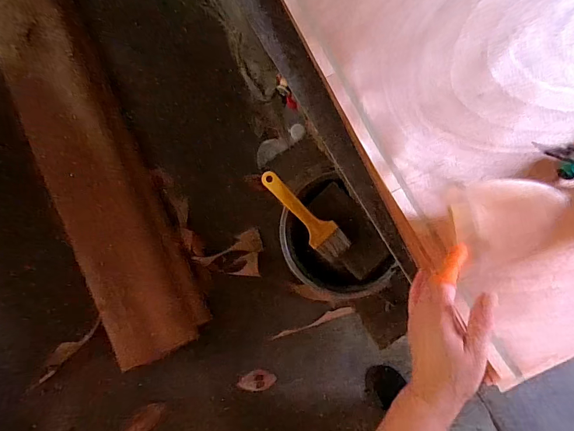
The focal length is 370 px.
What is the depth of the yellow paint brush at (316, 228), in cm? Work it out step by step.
Opposite edges: (262, 173), (342, 253)
Real span across the line of sight ≈ 16.7 cm
Apparent span = √((342 − 262)² + (253 − 173)²) = 113 px
Distance from the camera = focal length × real span ÷ apparent span = 370 × 16.7 ÷ 113 = 54.7 cm
